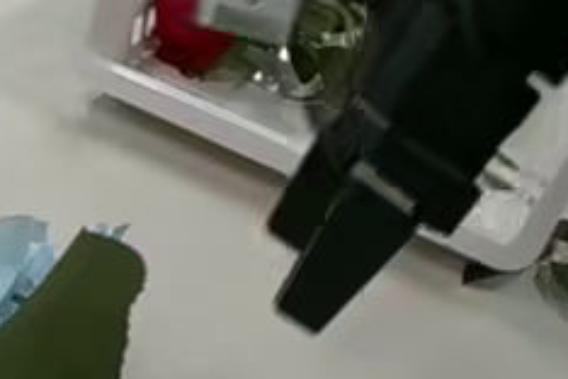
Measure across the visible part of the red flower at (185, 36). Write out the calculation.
True size ~ 6.5 cm
Edge pixels: (153, 4), (213, 64)
Size in the image = sqrt((213 - 153)**2 + (64 - 4)**2) = 85 px
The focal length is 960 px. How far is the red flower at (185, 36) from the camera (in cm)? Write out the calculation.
Depth = focal length * true size / size in the image = 960 * 6.5 / 85 = 73.4 cm
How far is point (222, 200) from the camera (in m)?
0.642
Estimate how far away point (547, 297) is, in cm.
66.6
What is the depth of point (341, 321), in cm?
57.4
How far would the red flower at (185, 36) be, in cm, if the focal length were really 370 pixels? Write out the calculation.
Depth = focal length * true size / size in the image = 370 * 6.5 / 85 = 28.3 cm
